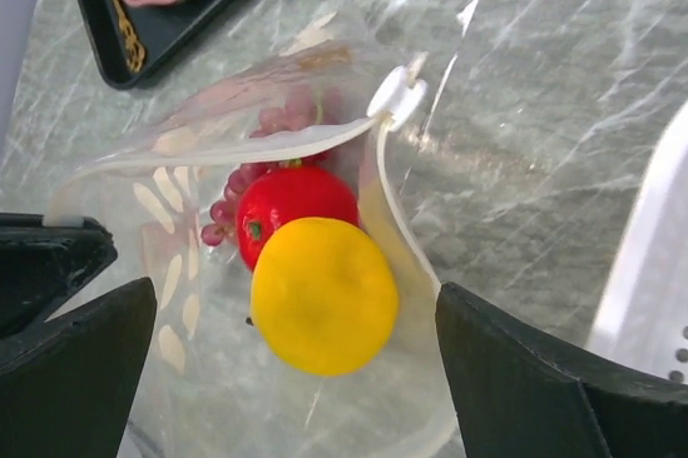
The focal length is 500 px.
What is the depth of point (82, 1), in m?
0.478
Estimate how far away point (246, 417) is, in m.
0.395
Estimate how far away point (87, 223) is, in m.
0.165
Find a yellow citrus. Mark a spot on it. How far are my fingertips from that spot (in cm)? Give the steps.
Where the fingertips would meet: at (291, 293), depth ≈ 14.9 cm
Yellow citrus: at (326, 300), depth ≈ 22.8 cm
Forward = object depth − fingertip depth = 22.8 − 14.9 = 7.9 cm
Right of the fingertips ≈ 1.3 cm
Down from the fingertips ≈ 1.3 cm
Distance = √(forward² + right² + down²) = √(7.9² + 1.3² + 1.3²) = 8.1 cm
